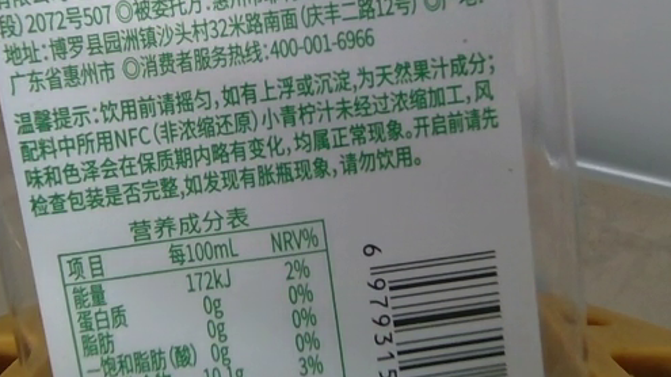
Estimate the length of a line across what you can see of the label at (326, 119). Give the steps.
Real size: about 5.1 cm
Opposite edges: (11, 148), (517, 102)
Size in pixels = sqrt((517 - 11)^2 + (148 - 102)^2) = 508 px
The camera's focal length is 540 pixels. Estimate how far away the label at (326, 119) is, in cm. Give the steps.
Depth = focal length * real size / size in pixels = 540 * 5.1 / 508 = 5.4 cm
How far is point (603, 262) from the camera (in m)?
0.478
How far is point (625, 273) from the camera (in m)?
0.467
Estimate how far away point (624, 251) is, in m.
0.486
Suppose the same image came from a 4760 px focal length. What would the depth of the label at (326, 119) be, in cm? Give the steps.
Depth = focal length * real size / size in pixels = 4760 * 5.1 / 508 = 47.8 cm
